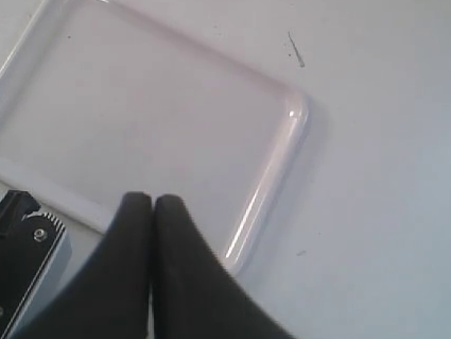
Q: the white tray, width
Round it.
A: About 11 inches
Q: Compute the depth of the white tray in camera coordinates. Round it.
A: About 19 inches
